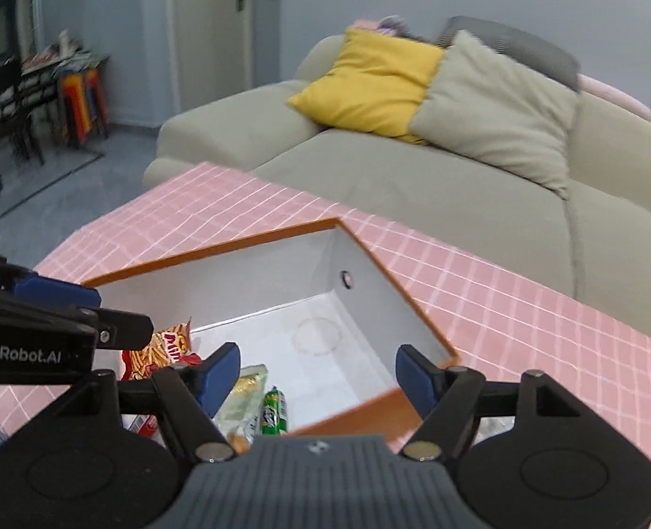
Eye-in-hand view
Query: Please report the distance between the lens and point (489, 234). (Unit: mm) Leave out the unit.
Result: 582
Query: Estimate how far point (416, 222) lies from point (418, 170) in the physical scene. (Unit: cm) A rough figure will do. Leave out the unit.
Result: 20
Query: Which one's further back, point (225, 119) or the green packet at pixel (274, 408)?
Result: point (225, 119)
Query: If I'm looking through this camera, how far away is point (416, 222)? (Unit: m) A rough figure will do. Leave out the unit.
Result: 0.60
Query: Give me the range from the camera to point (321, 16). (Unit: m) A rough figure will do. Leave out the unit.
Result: 1.21
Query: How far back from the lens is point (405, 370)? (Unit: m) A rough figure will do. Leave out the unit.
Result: 0.12
